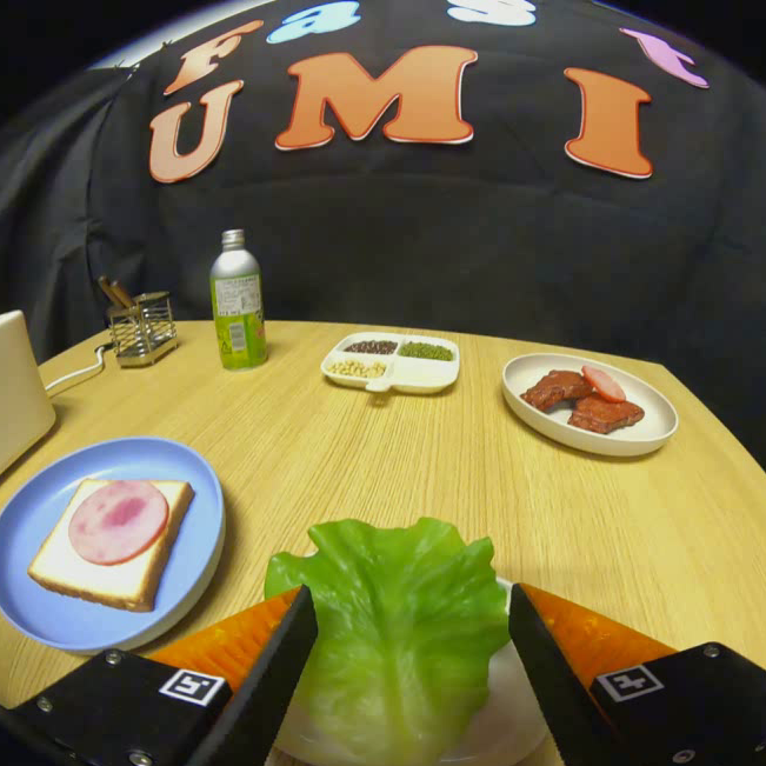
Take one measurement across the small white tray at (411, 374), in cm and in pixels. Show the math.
Actual span ≈ 16.0 cm
Edges: (323, 360), (459, 364)
Apparent span = √((459 − 323)² + (364 − 360)²) = 136 px
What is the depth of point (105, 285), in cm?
31.4
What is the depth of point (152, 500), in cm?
20.3
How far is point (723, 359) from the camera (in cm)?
54.2
